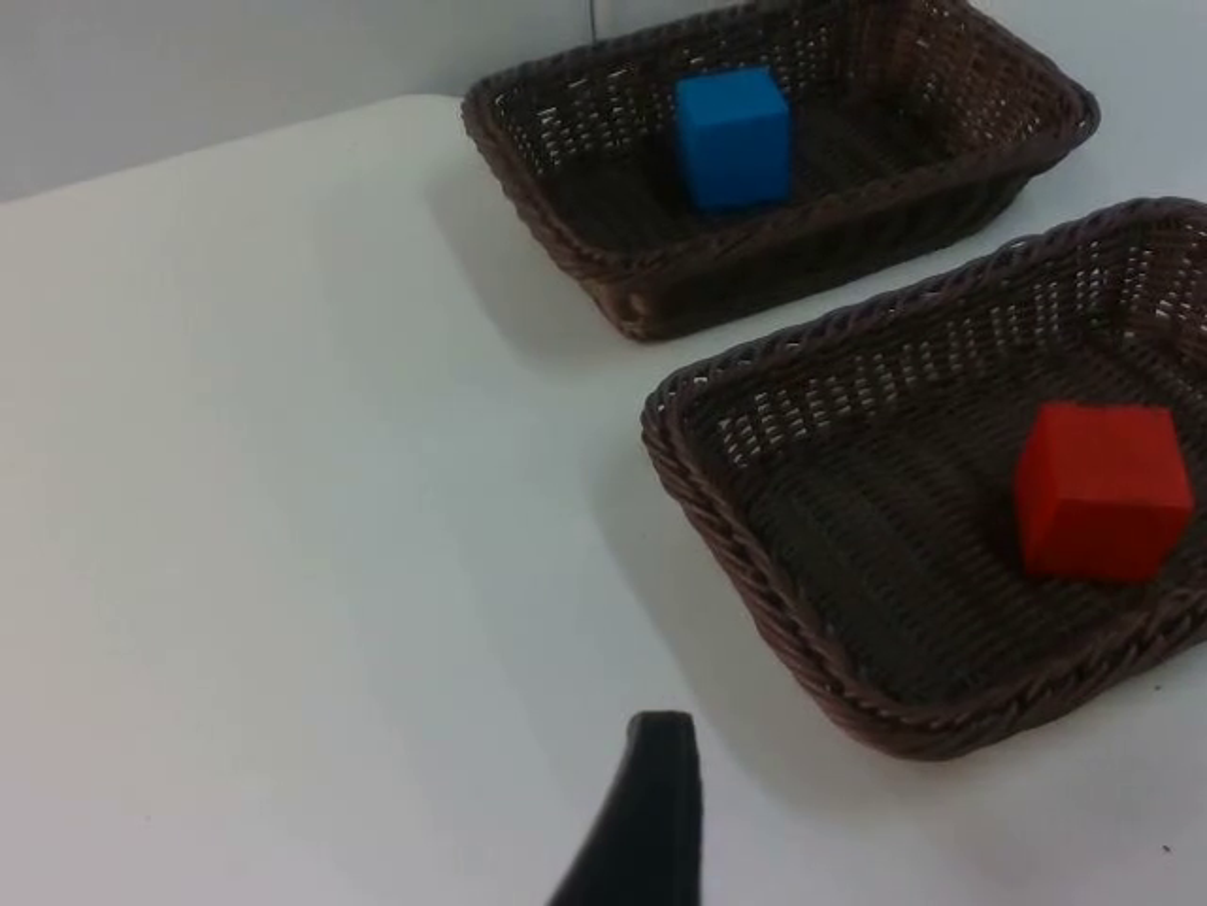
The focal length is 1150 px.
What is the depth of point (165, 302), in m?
0.623
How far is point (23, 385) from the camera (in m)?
0.586
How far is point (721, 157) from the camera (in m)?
0.596
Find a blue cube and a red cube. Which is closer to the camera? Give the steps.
Blue cube: pixel (736, 121), depth ≈ 58.4 cm
Red cube: pixel (1104, 499), depth ≈ 42.6 cm
Compare the depths: 42.6 < 58.4
Closer: red cube
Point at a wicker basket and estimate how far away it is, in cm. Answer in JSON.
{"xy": [928, 114], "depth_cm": 66.8}
